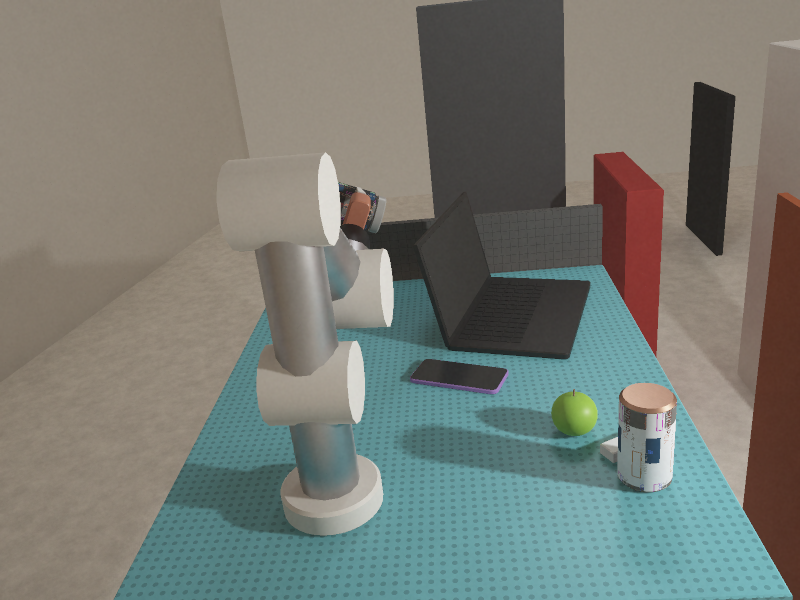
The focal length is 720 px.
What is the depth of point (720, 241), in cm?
390.9
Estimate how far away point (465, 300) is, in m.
1.374
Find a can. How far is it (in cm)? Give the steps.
Position in the image: (646, 436)
Edges: (643, 491), (648, 383)
Apparent span = √((648 − 643)² + (491 − 383)²) = 108 px
Actual span ≈ 13.2 cm
Depth = focal length × actual span / apparent span = 720 × 13.2 / 108 = 88.0 cm
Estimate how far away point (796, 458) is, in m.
1.497
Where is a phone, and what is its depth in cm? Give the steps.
Position in the image: (460, 376)
Edges: (415, 370), (503, 382)
Apparent span = √((503 − 415)² + (382 − 370)²) = 89 px
Actual span ≈ 15.1 cm
Depth = focal length × actual span / apparent span = 720 × 15.1 / 89 = 122.2 cm
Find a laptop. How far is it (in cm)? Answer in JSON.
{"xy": [493, 301], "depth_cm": 141.5}
